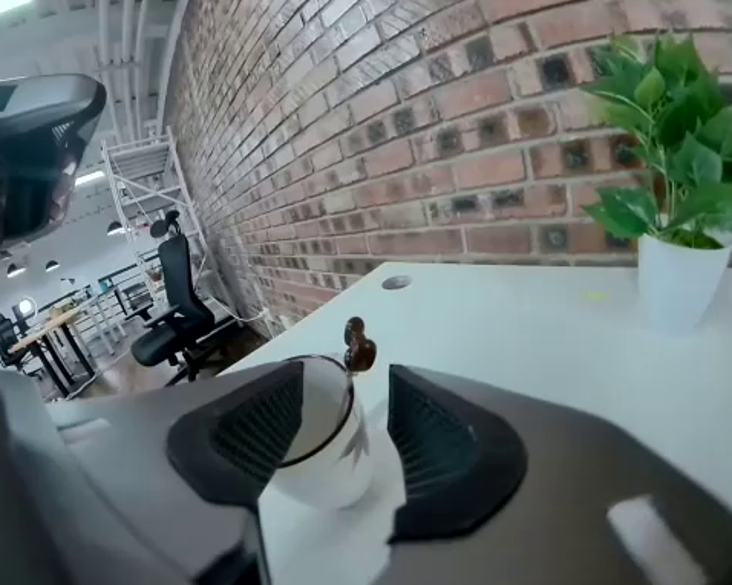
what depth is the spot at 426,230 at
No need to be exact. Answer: Approximately 45 cm.
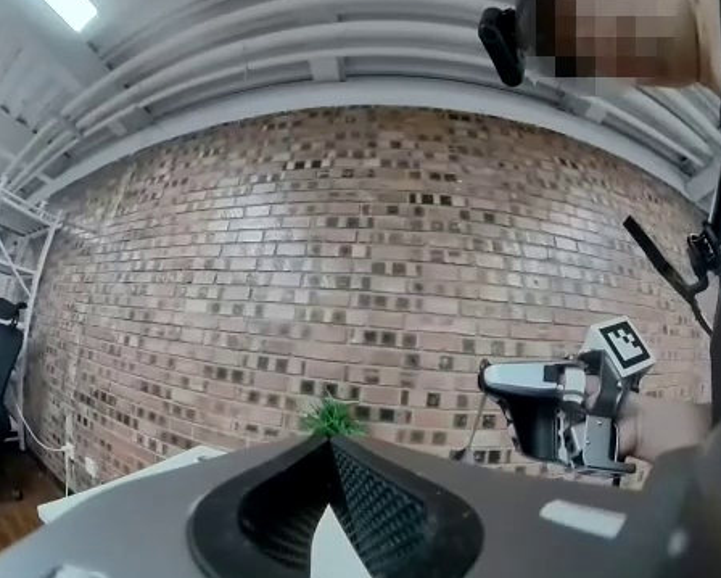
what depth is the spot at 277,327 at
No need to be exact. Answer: Approximately 79 cm.
